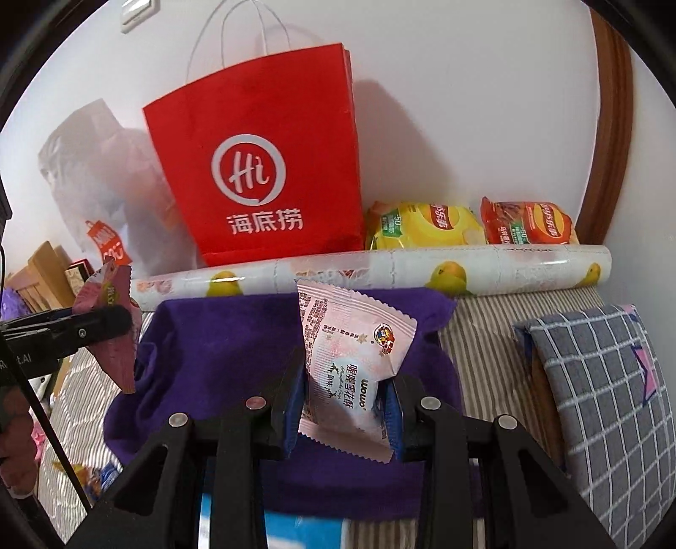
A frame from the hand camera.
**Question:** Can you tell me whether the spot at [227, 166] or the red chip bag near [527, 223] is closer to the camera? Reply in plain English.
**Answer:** In the depth comparison of the spot at [227, 166] and the red chip bag near [527, 223], the closer one is the spot at [227, 166].

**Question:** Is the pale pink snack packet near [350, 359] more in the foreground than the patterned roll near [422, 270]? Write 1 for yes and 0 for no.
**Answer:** 1

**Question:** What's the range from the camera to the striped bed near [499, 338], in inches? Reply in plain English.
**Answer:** The camera sees the striped bed near [499, 338] at a depth of 9.8 in.

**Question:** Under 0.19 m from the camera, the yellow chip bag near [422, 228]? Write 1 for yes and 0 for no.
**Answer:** 0

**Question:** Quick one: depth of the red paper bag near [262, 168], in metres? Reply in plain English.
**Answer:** The camera is separated from the red paper bag near [262, 168] by 0.237 m.

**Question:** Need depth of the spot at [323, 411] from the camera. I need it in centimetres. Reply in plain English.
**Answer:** Measured from the camera, the spot at [323, 411] is 9.9 cm away.

